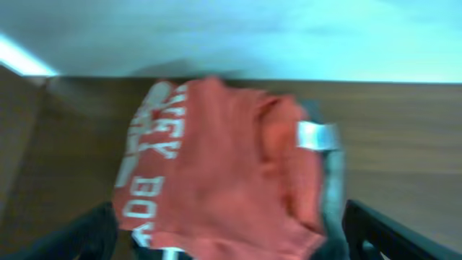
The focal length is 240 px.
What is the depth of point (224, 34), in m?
0.305
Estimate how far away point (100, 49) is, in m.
0.353
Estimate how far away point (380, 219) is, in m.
0.074
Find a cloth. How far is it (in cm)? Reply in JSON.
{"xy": [217, 191], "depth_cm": 24.4}
